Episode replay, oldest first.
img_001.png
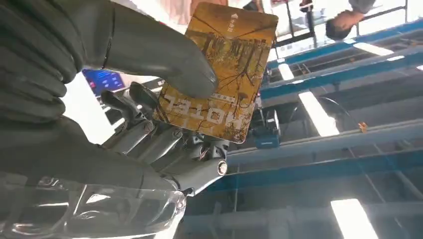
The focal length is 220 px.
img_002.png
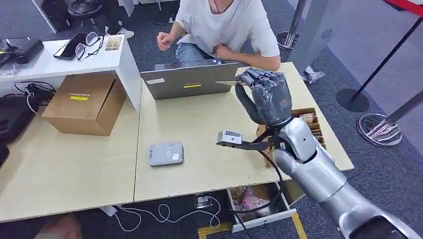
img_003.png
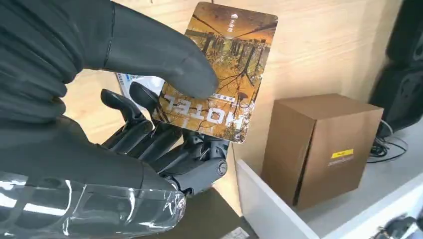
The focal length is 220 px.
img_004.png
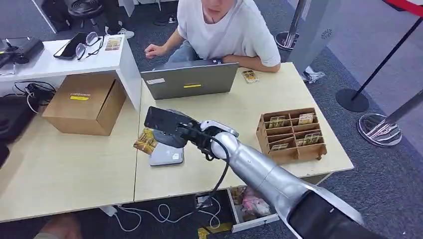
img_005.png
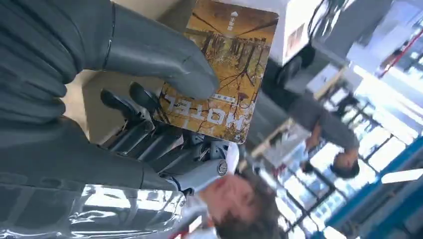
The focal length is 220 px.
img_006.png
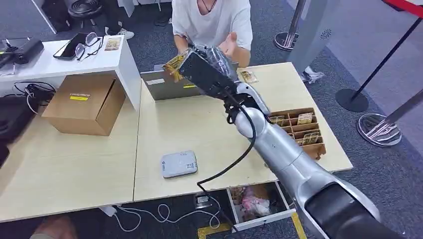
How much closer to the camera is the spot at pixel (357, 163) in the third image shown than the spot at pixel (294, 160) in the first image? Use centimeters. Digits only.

221

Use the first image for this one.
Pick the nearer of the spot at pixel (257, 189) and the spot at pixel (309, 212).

spot at pixel (309, 212)

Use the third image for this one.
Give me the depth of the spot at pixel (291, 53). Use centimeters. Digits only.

46

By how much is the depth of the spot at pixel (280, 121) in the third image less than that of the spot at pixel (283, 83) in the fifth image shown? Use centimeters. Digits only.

182

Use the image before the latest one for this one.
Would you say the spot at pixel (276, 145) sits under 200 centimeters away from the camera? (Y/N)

N

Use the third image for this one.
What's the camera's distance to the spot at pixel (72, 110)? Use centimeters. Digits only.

33

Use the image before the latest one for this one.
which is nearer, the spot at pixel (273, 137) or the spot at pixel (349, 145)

spot at pixel (349, 145)

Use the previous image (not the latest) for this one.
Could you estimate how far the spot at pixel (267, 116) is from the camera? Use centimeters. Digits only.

284

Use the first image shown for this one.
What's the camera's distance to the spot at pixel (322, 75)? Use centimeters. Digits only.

402

